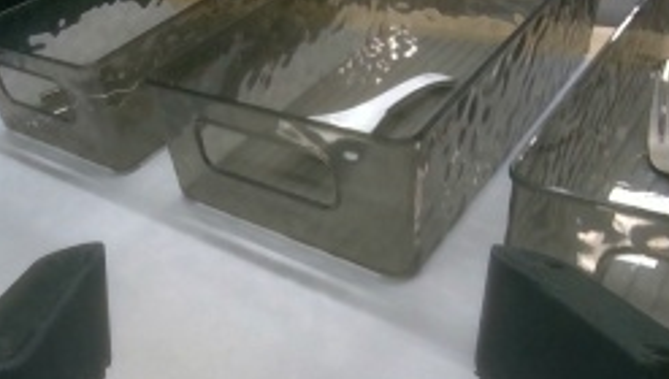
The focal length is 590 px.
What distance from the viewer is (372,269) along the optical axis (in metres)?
0.281

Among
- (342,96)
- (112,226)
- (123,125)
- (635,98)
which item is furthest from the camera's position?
(342,96)

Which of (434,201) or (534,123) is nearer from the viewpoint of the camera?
(434,201)

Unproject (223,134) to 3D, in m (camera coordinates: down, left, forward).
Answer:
(-0.027, 0.055, 0.291)

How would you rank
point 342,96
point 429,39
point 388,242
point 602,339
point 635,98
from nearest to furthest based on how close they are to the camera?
point 602,339
point 388,242
point 635,98
point 342,96
point 429,39

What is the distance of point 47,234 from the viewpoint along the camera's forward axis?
32.5 cm

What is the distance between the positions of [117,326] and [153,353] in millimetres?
27

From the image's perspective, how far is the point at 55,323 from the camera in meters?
0.058

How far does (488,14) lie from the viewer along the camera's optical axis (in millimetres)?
460

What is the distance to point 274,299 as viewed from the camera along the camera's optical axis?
27.4 cm

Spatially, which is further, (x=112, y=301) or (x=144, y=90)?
(x=144, y=90)

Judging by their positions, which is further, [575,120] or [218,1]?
[218,1]

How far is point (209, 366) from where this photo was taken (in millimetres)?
244

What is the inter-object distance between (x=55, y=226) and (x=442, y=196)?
0.221 metres

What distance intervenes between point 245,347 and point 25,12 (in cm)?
33.0

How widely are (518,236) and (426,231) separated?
5.7cm

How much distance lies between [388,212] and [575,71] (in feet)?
0.746

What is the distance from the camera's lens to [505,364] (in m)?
0.093

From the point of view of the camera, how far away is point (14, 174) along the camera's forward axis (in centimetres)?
37.9

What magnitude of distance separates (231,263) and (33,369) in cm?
24.4

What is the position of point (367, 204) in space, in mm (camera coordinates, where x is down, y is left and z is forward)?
(7, -13, 259)

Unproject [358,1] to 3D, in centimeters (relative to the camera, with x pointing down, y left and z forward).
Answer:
(-13.9, -1.6, 45.8)

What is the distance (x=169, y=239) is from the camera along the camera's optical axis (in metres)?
0.313
